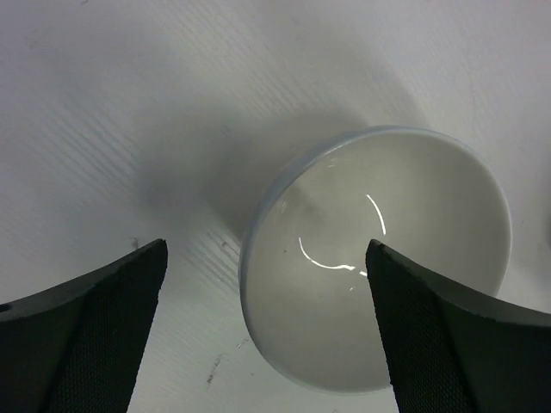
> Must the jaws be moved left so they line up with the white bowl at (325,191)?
No
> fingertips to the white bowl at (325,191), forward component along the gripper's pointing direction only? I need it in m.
That'd be 0.050 m.
